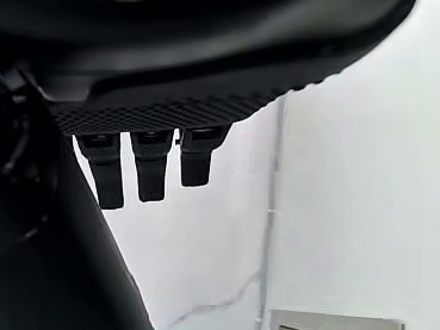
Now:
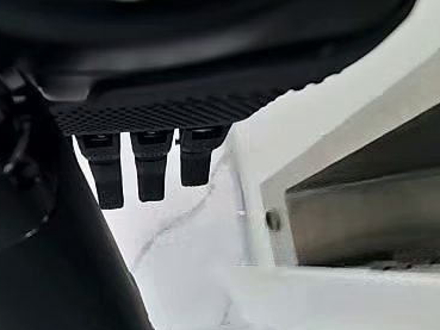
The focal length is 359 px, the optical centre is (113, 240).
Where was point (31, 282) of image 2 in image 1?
on the gripper
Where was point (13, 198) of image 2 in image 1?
on the gripper
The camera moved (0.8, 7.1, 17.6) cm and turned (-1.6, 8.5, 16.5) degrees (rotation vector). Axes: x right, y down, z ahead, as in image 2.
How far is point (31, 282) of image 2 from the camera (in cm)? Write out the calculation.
Same point in image 1: it moves with the camera, so can't triangulate
Depth by eye ~ 6.3 cm
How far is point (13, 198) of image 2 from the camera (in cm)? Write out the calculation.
Same point in image 1: it moves with the camera, so can't triangulate
Depth by eye ~ 5.5 cm
